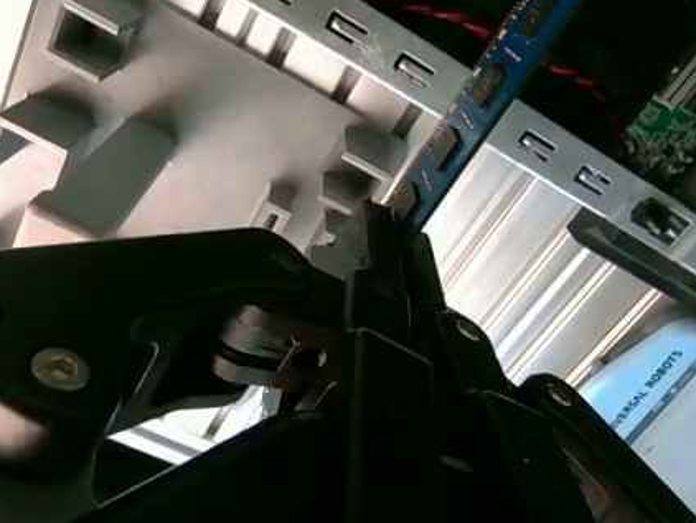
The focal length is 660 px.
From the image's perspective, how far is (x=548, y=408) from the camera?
0.117 meters

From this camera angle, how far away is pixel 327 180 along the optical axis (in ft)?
1.168

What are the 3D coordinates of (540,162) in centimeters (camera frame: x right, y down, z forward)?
(5.8, -3.0, 20.1)

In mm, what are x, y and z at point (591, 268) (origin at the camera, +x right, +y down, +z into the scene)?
(152, 4, 411)

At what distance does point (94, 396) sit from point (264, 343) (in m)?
0.042

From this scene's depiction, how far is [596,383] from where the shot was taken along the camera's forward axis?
1.358 feet

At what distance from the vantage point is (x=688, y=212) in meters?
0.210

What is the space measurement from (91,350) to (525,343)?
0.392m

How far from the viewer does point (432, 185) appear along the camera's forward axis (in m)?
0.156

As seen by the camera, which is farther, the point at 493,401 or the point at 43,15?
the point at 43,15

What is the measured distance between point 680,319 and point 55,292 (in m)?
0.401

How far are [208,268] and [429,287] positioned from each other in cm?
5.6

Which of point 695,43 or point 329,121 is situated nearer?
point 695,43

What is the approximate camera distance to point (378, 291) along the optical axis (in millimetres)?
125

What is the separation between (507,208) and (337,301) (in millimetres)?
288

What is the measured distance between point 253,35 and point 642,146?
0.219m

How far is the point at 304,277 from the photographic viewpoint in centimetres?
11.7

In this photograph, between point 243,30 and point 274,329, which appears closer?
point 274,329

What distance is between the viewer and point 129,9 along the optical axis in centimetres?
32.8

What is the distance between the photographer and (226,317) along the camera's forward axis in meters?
0.108

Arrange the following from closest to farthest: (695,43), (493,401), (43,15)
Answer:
(493,401), (695,43), (43,15)

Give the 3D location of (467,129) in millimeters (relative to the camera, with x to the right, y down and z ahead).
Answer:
(27, -30, 151)

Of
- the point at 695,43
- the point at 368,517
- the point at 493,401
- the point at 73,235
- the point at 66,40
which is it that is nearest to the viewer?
the point at 368,517
